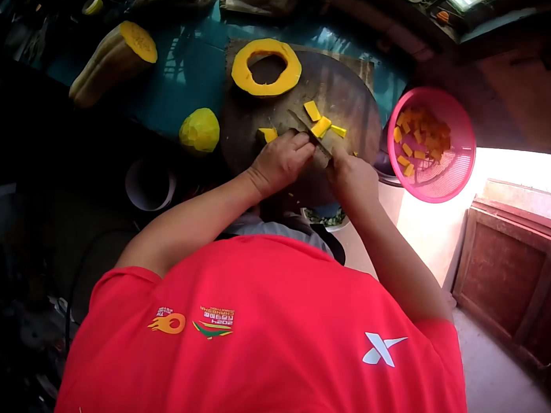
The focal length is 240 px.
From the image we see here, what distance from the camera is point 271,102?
0.460 m

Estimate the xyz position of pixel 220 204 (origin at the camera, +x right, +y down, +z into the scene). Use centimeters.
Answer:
(-8.3, -0.3, 36.0)

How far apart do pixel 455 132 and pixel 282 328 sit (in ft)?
2.528

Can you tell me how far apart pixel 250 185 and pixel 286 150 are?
8.1cm

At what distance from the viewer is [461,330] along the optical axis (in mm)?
1201

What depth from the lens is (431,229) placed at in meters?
1.496

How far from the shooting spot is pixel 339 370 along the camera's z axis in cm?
15.2

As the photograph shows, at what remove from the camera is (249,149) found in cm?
48.2

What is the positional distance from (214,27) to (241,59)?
160 millimetres

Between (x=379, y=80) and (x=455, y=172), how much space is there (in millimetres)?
372

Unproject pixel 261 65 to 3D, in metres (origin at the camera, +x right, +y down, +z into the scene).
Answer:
(-0.035, -0.296, 0.445)

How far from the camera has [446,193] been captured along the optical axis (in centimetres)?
57.1

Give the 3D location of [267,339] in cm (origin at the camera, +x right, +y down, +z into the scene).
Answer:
(-0.9, 10.7, 17.4)

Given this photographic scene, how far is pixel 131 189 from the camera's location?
964 millimetres

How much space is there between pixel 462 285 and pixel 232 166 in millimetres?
1816

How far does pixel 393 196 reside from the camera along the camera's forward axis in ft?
4.000

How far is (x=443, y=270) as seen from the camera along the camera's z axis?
138.6 cm
